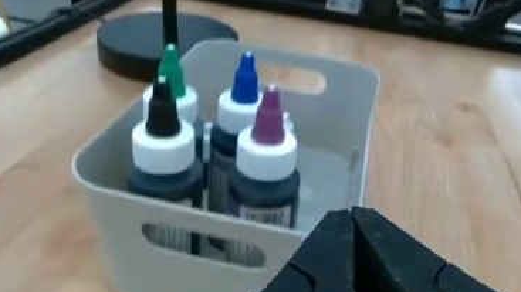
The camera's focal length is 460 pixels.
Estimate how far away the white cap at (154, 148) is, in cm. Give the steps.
Physical span: about 2.6 cm
Edges: (132, 148), (195, 148)
Span in pixels = 195 - 132 = 63 px
Distance = focal length * physical span / span in pixels = 460 * 2.6 / 63 = 19.0 cm
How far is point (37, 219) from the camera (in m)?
0.287
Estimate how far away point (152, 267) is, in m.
0.219
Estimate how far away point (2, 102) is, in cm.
39.5
